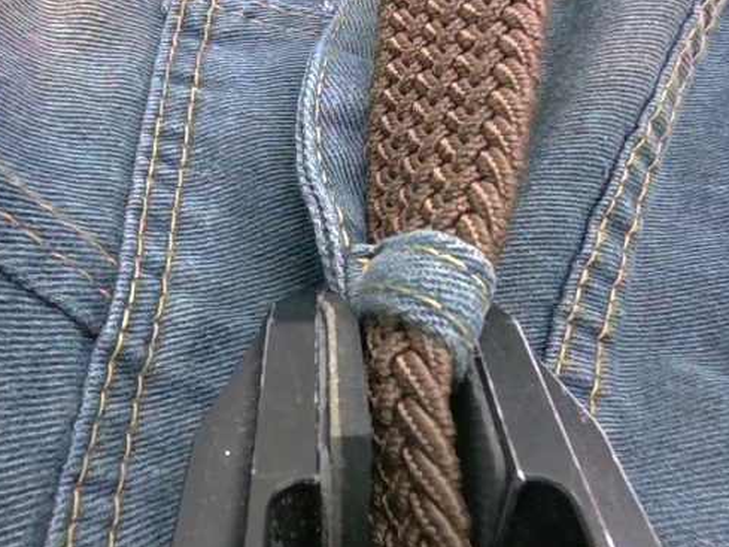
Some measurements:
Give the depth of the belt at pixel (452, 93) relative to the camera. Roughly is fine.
91 mm

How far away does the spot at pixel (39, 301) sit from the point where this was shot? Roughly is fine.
83 mm

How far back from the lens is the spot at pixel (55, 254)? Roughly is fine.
86 mm

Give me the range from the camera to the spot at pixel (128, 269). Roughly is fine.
89 mm

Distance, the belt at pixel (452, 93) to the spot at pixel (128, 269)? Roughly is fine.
57 mm

